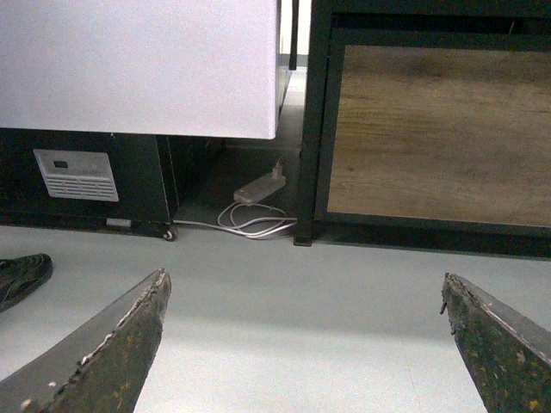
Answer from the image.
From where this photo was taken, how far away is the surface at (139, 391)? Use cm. 8.4 cm.
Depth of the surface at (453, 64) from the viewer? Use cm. 69.8 cm.
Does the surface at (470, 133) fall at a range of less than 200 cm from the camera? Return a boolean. True
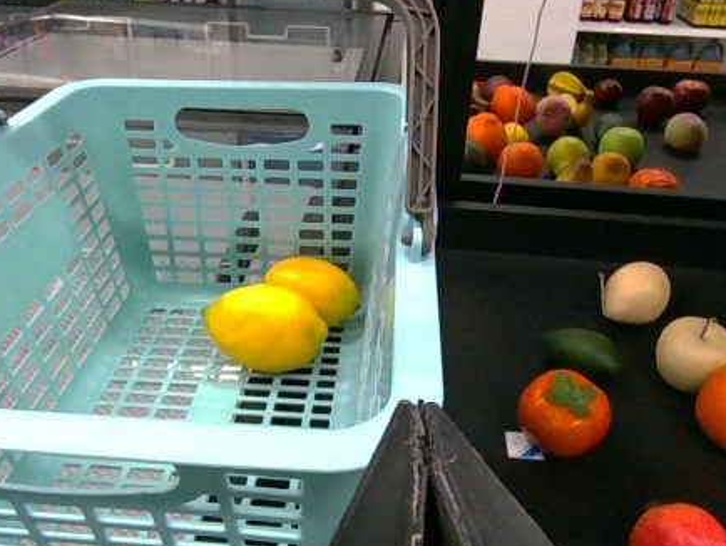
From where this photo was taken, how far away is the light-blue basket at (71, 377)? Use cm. 47.3 cm.
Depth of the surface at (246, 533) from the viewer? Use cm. 24.7 cm.
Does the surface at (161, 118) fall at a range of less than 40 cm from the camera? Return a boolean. False
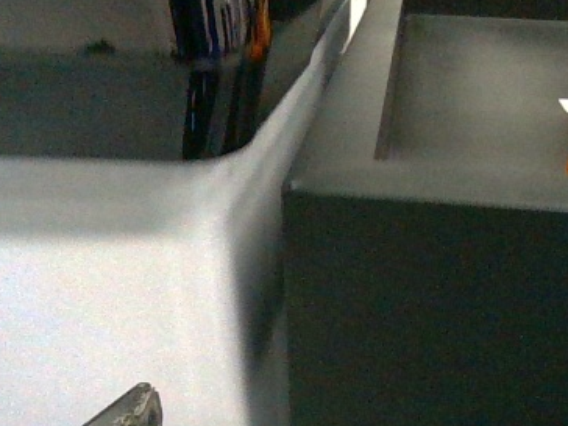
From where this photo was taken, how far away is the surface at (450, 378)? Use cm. 16.7 cm.
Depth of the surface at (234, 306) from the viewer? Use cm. 18.5 cm.
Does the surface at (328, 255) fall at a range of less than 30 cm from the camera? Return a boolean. True
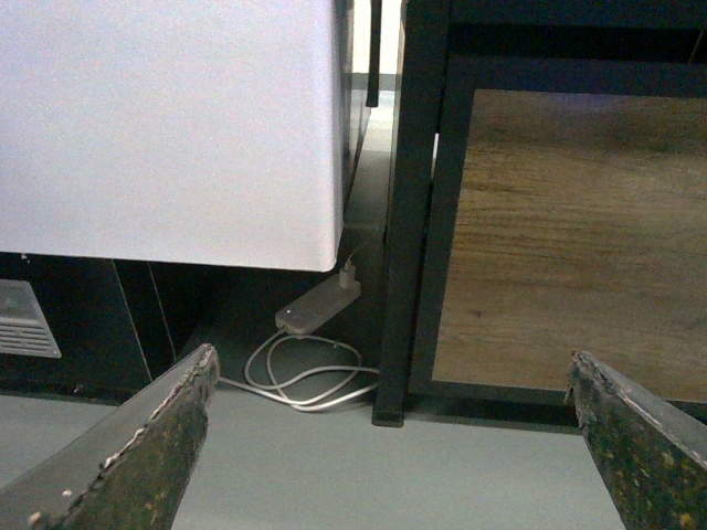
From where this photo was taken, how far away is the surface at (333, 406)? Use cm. 77.7 cm.
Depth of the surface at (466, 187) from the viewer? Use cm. 49.1 cm.
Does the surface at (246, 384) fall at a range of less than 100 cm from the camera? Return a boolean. True
